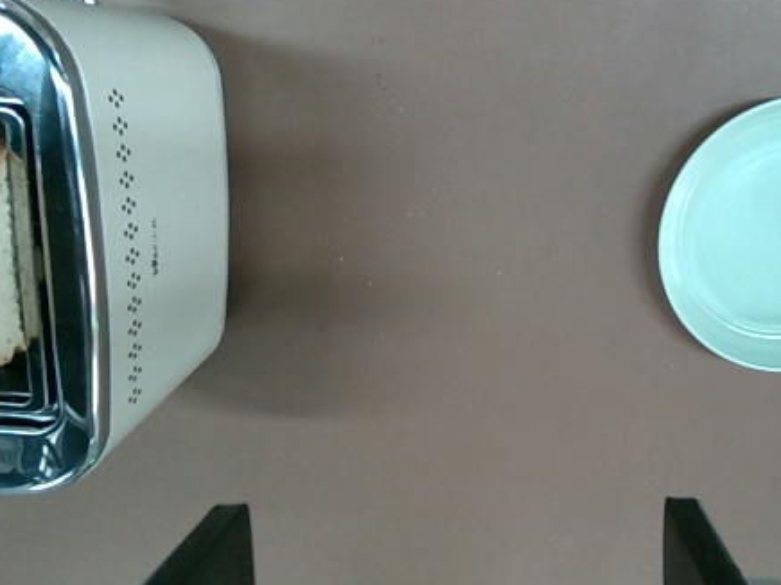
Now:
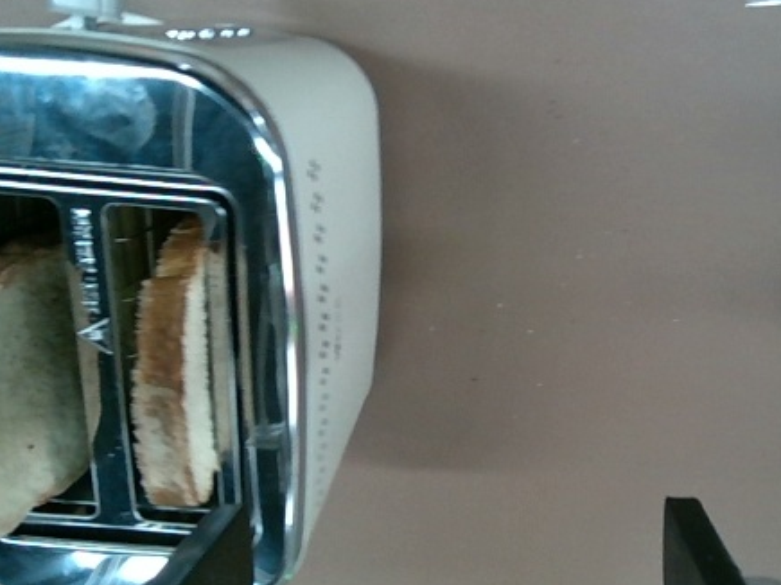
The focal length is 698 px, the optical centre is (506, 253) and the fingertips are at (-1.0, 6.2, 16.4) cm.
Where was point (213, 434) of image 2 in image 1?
[19, 316]
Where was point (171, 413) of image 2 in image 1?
out of view
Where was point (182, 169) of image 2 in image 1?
out of view
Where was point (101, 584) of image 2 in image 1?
out of view
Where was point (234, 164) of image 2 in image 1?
[29, 79]
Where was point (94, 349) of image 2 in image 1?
out of view
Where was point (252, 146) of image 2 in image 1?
[45, 65]
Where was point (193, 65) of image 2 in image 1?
[8, 5]
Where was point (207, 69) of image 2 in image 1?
[18, 8]
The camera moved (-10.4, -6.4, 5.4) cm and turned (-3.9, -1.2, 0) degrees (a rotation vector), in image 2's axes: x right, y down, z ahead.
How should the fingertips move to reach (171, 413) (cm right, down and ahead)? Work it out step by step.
Same point in image 1: out of view, so can't triangulate
Depth ≈ 22.8 cm
Right of the camera = (x − centre x) × depth / focal length = (171 − 506) × 22.8 / 698 = -10.9 cm
Down from the camera = (y − centre y) × depth / focal length = (413 − 253) × 22.8 / 698 = 5.2 cm
From the fingertips = (right, down, depth) − fingertips = (-10.9, 5.2, 22.8) − (-1.0, 6.2, 16.4) = (-9.9, -1.0, 6.4) cm
Between the fingers? no
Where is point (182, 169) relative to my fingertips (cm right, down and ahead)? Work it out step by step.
Same point in image 1: out of view, so can't triangulate
Depth ≈ 23.8 cm
Right of the camera = (x − centre x) × depth / focal length = (182 − 506) × 23.8 / 698 = -11.0 cm
Down from the camera = (y − centre y) × depth / focal length = (169 − 253) × 23.8 / 698 = -2.9 cm
From the fingertips = (right, down, depth) − fingertips = (-11.0, -2.9, 23.8) − (-1.0, 6.2, 16.4) = (-10.0, -9.1, 7.4) cm
Between the fingers? no
